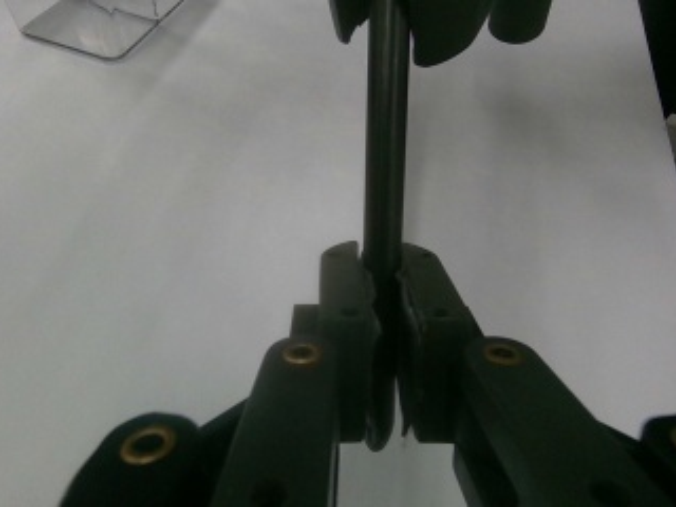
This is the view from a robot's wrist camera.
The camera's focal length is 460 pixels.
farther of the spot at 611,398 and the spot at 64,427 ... The spot at 611,398.
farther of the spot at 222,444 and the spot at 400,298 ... The spot at 400,298.
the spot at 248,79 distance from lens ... 24.4 cm.
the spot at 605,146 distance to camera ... 25.6 cm.
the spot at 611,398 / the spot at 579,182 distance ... 11.3 cm.
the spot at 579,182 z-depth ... 23.6 cm.
